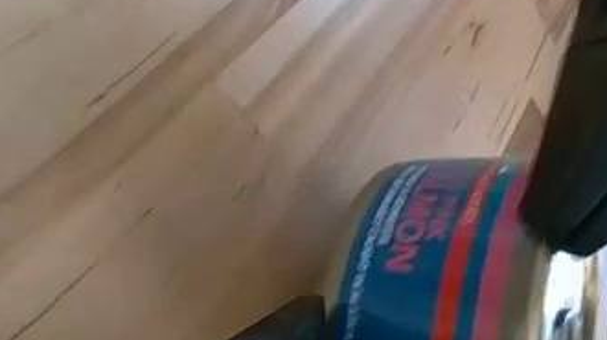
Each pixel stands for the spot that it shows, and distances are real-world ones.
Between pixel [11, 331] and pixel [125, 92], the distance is 2.0 inches.
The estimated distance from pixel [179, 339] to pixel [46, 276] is 1.1 inches.
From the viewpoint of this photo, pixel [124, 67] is 5.4 inches away.
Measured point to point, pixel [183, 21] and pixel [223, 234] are 2.0 inches apart.
